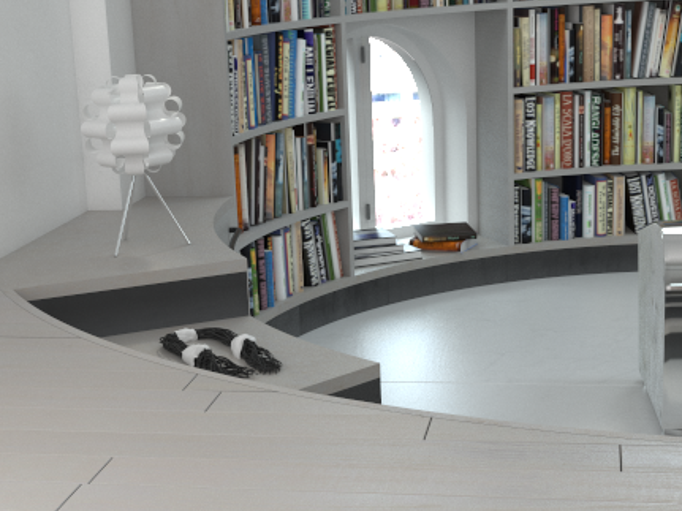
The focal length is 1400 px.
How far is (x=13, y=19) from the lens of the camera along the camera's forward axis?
439cm

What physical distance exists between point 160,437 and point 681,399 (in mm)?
2326

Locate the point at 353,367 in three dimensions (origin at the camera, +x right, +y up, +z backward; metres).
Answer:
(0.03, -0.29, -3.58)

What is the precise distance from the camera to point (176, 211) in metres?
4.93

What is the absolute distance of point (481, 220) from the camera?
6862 millimetres

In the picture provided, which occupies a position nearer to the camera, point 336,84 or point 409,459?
point 409,459

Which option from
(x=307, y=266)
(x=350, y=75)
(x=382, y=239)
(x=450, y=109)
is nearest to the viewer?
(x=307, y=266)

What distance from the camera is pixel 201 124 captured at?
516 centimetres

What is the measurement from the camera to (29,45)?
4.51 m

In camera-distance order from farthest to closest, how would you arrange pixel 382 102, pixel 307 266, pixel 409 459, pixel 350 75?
pixel 382 102
pixel 350 75
pixel 307 266
pixel 409 459

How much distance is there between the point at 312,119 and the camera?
19.1ft

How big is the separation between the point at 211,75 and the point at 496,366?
1.52 m

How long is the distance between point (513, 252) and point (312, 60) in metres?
1.47

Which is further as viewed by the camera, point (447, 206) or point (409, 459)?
point (447, 206)

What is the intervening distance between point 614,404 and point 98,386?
2414 millimetres

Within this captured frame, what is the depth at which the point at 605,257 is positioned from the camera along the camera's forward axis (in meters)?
6.73

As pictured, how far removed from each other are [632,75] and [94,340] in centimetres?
400

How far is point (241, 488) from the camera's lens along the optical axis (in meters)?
2.32

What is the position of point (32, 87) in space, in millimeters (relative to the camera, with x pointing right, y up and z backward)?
(-998, 541, -4532)

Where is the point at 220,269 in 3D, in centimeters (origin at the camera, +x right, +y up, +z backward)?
(-35, -4, -408)

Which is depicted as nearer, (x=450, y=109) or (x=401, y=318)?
(x=401, y=318)

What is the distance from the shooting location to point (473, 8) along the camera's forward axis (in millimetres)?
6315

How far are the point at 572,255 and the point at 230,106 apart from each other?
2224 millimetres
